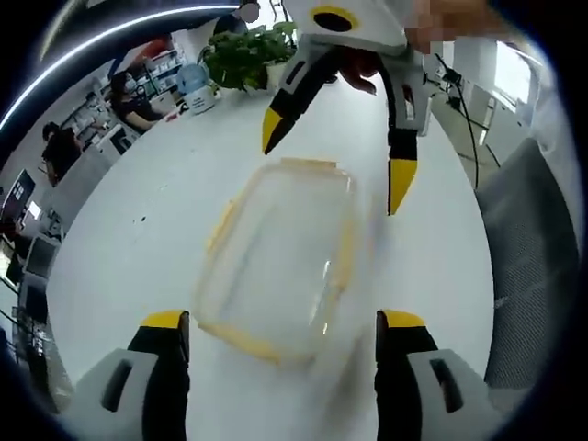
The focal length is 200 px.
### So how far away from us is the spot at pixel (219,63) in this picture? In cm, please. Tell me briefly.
The camera is 41.7 cm from the spot at pixel (219,63).

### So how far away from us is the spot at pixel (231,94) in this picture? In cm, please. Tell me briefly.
The camera is 68.4 cm from the spot at pixel (231,94).

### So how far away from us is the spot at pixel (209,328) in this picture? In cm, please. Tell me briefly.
The camera is 17.9 cm from the spot at pixel (209,328).

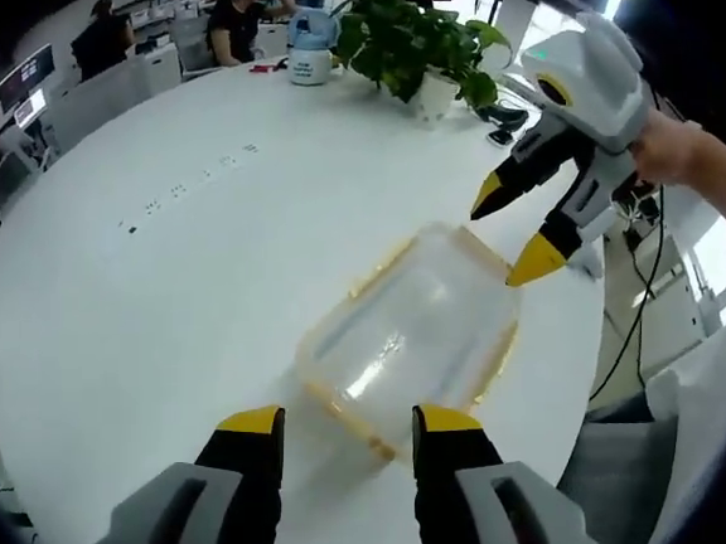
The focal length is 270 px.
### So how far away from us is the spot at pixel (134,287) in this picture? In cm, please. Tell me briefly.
The camera is 20.6 cm from the spot at pixel (134,287).

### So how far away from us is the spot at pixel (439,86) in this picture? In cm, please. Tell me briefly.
The camera is 41.3 cm from the spot at pixel (439,86).

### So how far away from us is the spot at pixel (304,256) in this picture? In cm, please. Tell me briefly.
The camera is 26.2 cm from the spot at pixel (304,256).

